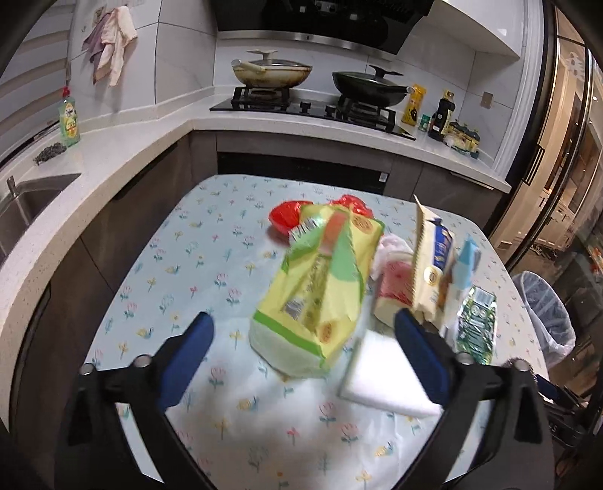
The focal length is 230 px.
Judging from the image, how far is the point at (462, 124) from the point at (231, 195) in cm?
125.4

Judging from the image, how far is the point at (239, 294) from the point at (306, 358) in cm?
13.0

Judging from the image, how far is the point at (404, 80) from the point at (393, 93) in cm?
45.0

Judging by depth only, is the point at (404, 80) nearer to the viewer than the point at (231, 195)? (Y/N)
N

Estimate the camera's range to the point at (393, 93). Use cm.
67.9

